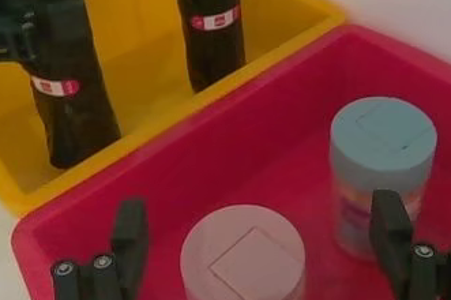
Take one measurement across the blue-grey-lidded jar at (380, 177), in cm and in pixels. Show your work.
Physical span ≈ 4.4 cm
Edges: (333, 177), (429, 177)
Span in the image = 429 − 333 = 96 px
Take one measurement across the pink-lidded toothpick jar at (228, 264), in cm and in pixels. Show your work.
Physical span ≈ 4.9 cm
Edges: (180, 269), (306, 257)
Span in the image = √((306 − 180)² + (269 − 257)²) = 127 px
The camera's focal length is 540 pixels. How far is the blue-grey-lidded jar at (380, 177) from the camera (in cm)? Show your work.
Distance from the camera = focal length × physical span / span in the image = 540 × 4.4 / 96 = 24.8 cm
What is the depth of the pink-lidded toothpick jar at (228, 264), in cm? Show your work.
Distance from the camera = focal length × physical span / span in the image = 540 × 4.9 / 127 = 20.8 cm
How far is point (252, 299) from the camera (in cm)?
19.6
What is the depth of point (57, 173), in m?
0.360
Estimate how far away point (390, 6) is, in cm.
34.3
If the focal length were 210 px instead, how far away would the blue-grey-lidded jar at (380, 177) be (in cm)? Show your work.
Distance from the camera = focal length × physical span / span in the image = 210 × 4.4 / 96 = 9.6 cm
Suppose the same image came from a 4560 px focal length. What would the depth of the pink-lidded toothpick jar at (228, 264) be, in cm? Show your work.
Distance from the camera = focal length × physical span / span in the image = 4560 × 4.9 / 127 = 175.9 cm
